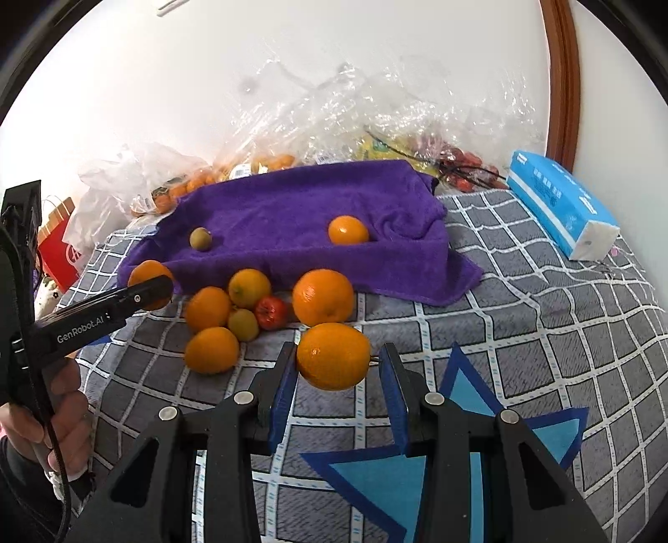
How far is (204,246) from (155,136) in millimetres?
441

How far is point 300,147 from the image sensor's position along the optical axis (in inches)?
15.51

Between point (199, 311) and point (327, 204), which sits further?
point (327, 204)

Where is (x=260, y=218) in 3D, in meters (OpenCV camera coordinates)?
(-0.099, -0.083, 0.305)

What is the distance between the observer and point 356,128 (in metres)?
0.35

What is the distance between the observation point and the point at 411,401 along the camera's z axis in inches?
2.93

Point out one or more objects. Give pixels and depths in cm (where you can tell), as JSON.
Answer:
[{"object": "checked cloth", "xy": [542, 313], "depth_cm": 13.7}, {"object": "tissue pack", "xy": [559, 209]}]

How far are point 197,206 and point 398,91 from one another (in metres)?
0.33

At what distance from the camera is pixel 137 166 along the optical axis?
289 millimetres

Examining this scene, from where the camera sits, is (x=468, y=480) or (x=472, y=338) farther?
(x=472, y=338)

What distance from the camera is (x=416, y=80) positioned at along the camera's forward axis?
0.788 feet

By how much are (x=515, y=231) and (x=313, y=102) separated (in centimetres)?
36.8

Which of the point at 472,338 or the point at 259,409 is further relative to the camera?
the point at 472,338

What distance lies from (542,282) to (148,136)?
0.76 meters

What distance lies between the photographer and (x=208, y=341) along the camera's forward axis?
151 millimetres

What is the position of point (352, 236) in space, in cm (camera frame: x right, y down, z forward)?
(1.1, -4.2, 21.9)

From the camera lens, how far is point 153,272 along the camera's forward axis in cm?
16.9

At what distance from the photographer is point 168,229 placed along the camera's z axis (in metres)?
0.27
